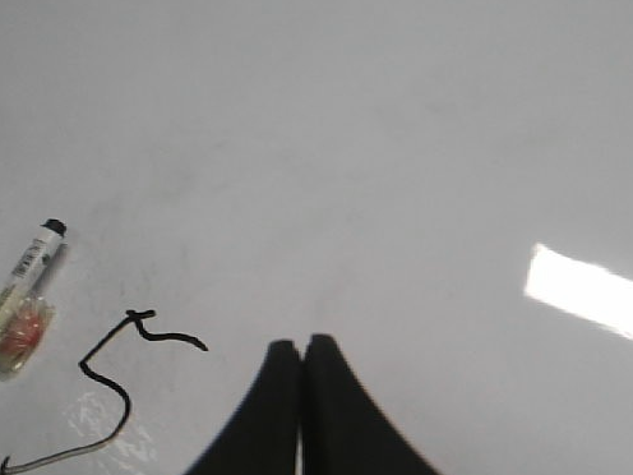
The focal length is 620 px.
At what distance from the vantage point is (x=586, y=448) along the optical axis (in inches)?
11.47

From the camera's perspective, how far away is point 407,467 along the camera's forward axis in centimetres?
7.5

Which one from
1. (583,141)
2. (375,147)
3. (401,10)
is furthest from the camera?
(401,10)

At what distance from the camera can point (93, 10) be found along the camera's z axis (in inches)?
20.50

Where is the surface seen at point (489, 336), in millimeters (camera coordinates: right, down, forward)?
(88, 50, 323)

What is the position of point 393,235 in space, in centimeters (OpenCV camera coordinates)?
(4.4, -0.1, 36.0)

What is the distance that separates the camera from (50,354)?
38.2 cm

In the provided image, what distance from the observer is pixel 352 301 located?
13.72 inches

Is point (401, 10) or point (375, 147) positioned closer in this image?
point (375, 147)

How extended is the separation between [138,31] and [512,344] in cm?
37.0

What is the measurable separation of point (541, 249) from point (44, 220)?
0.33 meters

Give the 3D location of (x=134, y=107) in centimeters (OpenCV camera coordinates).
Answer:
(-13.5, -9.6, 46.0)

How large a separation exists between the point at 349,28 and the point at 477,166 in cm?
14.8

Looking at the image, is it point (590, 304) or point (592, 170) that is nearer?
point (590, 304)

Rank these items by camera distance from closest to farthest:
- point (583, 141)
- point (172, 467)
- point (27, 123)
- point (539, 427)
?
point (539, 427) → point (172, 467) → point (583, 141) → point (27, 123)

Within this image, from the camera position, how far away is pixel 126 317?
380 millimetres

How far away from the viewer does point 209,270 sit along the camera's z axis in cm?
37.9

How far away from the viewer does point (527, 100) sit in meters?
0.38

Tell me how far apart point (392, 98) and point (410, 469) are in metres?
0.35

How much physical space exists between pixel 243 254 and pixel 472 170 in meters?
0.14

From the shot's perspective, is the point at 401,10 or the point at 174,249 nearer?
the point at 174,249

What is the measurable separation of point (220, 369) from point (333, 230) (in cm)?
10.3

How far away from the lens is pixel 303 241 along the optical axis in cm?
37.3
